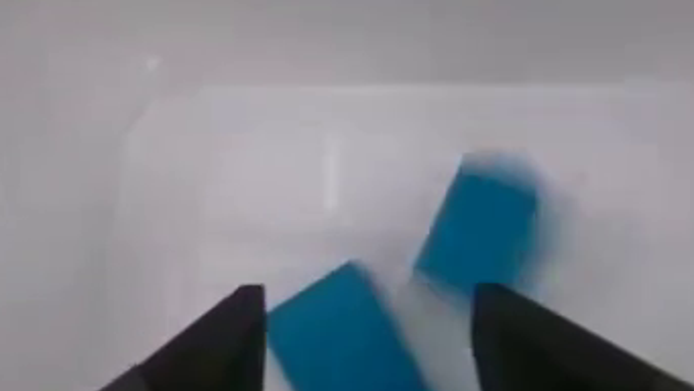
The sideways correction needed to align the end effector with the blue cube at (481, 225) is 2.9cm right.
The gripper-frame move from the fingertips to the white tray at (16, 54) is 7.5cm left, 3.4cm up and 5.4cm forward.
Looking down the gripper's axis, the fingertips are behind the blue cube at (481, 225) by 4.1cm.
